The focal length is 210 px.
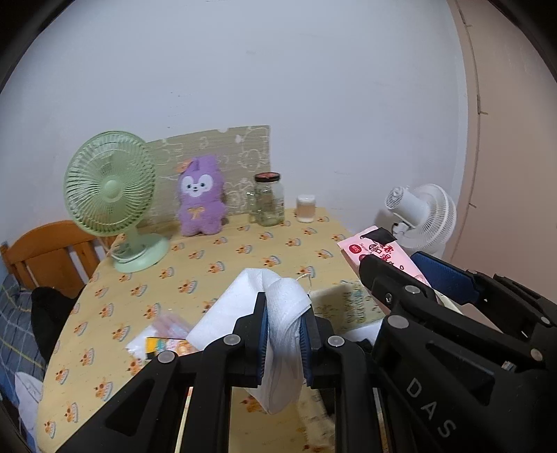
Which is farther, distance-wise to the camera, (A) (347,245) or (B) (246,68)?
(B) (246,68)

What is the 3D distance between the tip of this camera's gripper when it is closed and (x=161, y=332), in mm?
234

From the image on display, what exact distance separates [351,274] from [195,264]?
1.103 ft

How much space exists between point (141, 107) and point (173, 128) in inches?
5.42

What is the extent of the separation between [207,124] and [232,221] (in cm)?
30.8

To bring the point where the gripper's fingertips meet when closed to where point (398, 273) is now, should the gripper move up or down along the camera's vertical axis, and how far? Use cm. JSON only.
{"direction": "up", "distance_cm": 2.0}

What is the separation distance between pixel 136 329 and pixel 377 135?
90.5 cm

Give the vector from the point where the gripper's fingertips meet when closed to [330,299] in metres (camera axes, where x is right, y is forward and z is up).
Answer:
(0.057, 0.104, -0.028)

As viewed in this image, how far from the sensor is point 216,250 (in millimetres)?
505

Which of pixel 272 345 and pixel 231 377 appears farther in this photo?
pixel 272 345

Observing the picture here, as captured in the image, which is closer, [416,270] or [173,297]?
[416,270]

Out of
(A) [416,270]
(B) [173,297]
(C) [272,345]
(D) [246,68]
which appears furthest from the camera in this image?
(D) [246,68]

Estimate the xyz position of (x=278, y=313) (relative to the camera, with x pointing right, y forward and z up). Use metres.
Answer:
(-0.001, 0.100, -0.034)

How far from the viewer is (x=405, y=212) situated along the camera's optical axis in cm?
64.4

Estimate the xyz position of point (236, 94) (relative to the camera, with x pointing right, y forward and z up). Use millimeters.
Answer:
(-131, 510, 436)

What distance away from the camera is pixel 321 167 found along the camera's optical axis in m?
0.686

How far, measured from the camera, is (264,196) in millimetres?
568

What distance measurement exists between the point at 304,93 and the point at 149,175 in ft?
1.677

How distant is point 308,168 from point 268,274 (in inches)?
24.34

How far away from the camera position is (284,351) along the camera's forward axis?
0.306ft

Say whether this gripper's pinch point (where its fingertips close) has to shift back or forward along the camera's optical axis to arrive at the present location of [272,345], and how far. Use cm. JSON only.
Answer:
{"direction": "back", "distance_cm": 3.6}

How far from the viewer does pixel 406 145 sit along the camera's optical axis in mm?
710

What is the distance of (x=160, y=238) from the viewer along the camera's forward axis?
525 millimetres

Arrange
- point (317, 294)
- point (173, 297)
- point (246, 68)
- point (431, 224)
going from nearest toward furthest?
point (317, 294)
point (173, 297)
point (246, 68)
point (431, 224)

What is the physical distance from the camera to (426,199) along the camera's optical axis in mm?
657

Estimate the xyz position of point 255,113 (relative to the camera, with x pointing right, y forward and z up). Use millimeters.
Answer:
(-76, 552, 389)

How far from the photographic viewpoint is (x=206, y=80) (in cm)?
46.3
